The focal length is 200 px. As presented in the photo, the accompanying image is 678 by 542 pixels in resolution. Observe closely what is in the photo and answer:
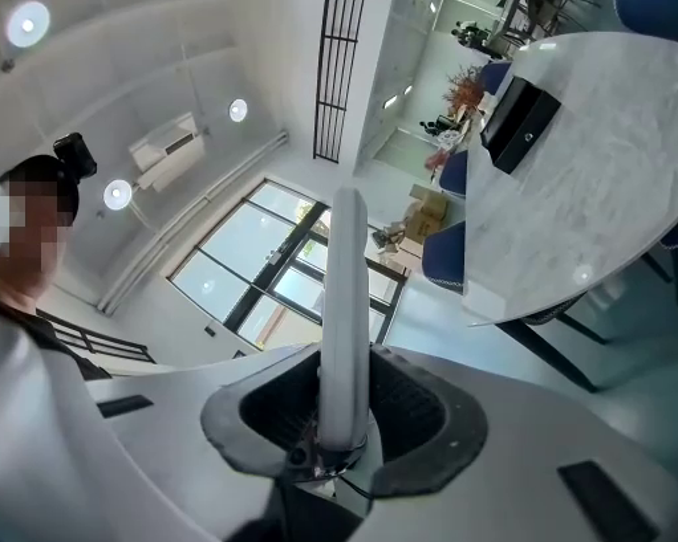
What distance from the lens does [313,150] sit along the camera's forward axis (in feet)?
15.78

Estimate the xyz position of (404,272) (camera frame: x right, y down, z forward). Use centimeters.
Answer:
(137.8, 4.1, 412.7)

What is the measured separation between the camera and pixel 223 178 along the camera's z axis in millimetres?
3953

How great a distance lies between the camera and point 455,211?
3400mm

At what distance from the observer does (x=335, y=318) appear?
10.5 centimetres

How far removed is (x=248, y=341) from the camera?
344.1 cm

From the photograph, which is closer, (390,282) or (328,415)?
(328,415)

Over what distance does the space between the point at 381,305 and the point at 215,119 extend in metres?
5.47

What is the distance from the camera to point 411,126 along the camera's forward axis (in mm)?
4987

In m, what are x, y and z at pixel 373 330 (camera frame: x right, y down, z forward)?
(0.656, 1.156, 3.780)

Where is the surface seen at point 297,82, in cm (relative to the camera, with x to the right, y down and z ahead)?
(-95.8, -413.3, 327.8)

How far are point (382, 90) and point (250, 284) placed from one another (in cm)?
505.3

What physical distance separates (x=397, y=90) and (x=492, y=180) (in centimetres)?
554.5

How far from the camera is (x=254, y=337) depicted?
351.1 cm

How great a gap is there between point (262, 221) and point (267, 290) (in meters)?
1.63

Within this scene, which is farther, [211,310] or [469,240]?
[211,310]

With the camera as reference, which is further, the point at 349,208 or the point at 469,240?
the point at 469,240

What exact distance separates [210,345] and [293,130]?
530.4 centimetres

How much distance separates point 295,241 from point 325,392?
4.29m

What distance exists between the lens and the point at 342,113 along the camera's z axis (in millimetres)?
3664

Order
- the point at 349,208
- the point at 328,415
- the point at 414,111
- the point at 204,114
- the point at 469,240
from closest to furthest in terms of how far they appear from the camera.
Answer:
the point at 328,415, the point at 349,208, the point at 469,240, the point at 204,114, the point at 414,111

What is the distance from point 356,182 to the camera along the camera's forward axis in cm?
476.9

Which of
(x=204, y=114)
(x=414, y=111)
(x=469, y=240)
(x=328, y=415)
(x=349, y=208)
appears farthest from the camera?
(x=414, y=111)
